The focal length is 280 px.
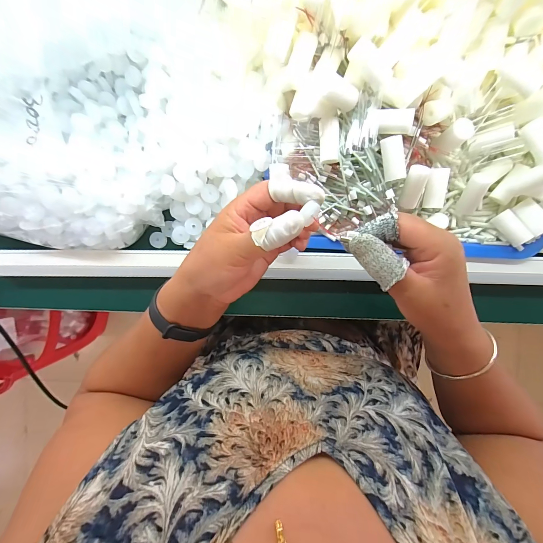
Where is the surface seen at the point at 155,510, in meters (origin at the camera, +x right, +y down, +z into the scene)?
(-0.074, 0.154, 0.175)

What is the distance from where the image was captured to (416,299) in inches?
8.58

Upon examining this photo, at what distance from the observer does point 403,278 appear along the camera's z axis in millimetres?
211

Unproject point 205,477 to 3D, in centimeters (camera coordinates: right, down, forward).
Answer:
(-4.6, 14.7, 19.2)

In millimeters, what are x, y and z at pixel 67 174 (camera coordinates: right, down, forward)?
(-227, -108, 325)

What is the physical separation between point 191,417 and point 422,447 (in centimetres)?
19.2

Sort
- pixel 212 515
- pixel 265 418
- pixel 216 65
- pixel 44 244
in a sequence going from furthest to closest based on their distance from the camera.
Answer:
pixel 44 244, pixel 216 65, pixel 265 418, pixel 212 515

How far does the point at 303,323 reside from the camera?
16.60 inches

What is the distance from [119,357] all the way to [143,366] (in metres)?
0.027

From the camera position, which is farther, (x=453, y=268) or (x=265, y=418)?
(x=265, y=418)

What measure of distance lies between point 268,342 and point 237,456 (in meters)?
0.176

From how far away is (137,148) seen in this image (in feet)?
1.120

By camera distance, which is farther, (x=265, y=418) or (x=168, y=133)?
(x=168, y=133)

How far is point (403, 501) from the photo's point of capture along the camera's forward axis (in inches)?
7.19

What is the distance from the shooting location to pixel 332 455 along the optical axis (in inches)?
8.29

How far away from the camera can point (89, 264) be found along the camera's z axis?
0.379 m

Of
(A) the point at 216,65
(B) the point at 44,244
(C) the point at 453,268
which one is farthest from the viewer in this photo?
(B) the point at 44,244

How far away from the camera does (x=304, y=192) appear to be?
227 millimetres

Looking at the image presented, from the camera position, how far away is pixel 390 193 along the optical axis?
0.287 meters

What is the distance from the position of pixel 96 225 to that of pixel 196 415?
0.239 meters

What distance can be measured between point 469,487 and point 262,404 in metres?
0.170

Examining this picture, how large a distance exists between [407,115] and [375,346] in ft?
1.090
